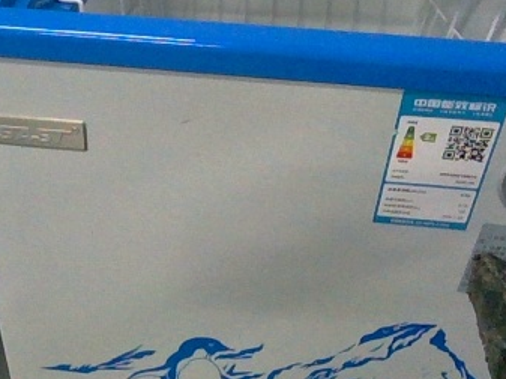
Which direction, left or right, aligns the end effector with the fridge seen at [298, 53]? From what I can see, right.
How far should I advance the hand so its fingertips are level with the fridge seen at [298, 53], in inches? Approximately 10.4 inches.
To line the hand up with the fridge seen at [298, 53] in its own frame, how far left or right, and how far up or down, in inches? Move 2.5 inches right and 2.6 inches down.
